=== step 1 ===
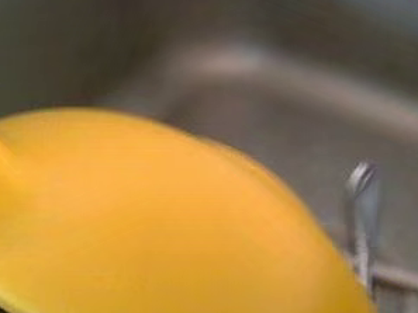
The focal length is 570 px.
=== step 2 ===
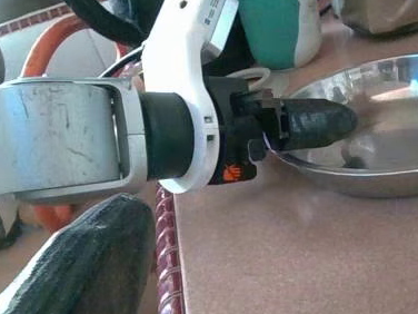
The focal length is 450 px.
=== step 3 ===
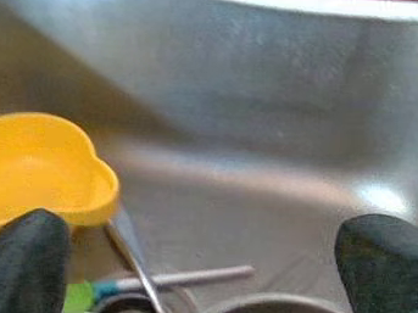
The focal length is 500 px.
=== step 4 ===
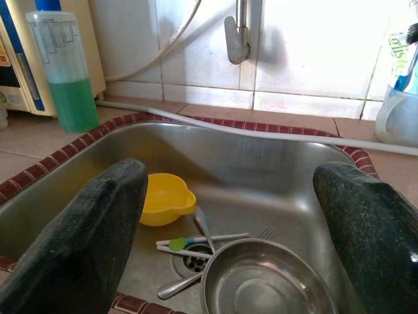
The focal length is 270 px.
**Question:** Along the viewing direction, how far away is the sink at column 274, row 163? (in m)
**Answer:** 0.452 meters

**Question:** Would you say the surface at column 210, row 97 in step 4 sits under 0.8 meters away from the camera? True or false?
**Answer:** True

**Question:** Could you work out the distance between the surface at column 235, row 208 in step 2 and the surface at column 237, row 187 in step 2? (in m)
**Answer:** 0.025 meters

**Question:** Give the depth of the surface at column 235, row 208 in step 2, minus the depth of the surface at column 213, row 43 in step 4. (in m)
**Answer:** -0.197 meters

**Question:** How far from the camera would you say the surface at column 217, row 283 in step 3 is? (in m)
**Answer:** 0.315 meters

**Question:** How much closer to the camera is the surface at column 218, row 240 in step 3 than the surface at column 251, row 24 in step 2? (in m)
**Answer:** 0.117 meters

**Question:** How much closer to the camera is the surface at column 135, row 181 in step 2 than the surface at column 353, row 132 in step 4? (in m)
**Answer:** 0.192 meters

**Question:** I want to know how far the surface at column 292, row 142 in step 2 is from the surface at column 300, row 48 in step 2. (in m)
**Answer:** 0.221 meters

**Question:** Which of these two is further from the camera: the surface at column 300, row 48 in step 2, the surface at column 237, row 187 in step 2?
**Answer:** The surface at column 300, row 48 in step 2

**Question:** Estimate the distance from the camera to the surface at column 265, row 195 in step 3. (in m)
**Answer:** 0.370 meters

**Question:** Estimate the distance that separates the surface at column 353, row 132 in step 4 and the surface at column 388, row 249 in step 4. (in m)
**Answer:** 0.409 meters

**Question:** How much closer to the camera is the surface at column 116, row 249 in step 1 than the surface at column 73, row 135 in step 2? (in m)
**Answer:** 0.145 meters

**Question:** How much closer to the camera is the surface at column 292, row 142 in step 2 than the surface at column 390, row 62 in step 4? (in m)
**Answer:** 0.152 meters

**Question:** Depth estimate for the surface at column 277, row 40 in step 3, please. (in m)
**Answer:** 0.314 meters

